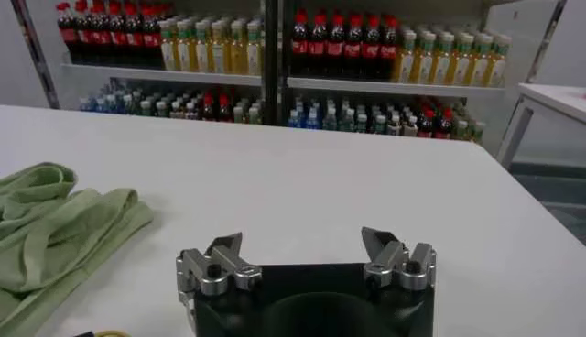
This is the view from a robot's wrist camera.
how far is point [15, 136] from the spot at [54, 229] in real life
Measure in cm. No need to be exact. 36
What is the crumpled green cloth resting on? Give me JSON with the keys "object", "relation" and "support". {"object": "green cloth", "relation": "on", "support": "white table"}
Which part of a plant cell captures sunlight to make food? The chloroplast
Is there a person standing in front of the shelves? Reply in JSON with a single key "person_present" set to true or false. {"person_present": false}
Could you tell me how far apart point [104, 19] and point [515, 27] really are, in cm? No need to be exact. 164
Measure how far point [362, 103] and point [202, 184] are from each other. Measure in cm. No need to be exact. 121
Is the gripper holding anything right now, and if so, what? Nothing, it's empty
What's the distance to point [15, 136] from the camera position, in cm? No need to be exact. 54
